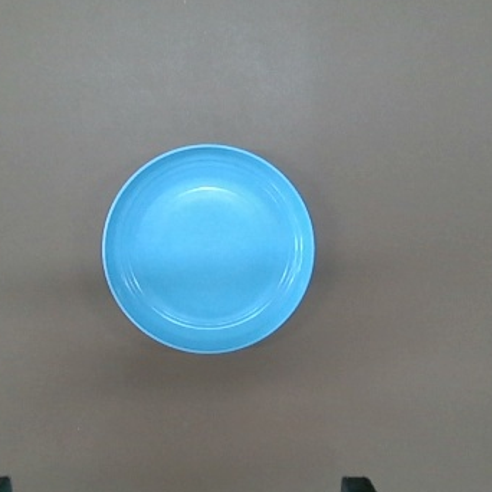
The blue plate near (206, 232) appears at a camera distance of 534 mm.
The real-world width of the blue plate near (206, 232) is close to 197 mm.
